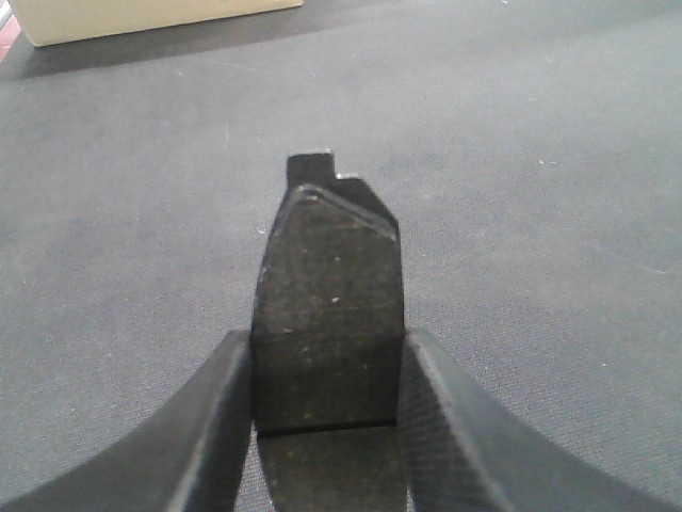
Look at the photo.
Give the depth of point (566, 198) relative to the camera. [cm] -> 46.2 cm.
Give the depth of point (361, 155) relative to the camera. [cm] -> 54.7 cm.
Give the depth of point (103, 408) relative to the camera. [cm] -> 36.0 cm.
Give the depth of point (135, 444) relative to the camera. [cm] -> 7.4 cm.
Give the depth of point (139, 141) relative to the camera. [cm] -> 61.3 cm.
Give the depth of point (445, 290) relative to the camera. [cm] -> 40.1 cm.
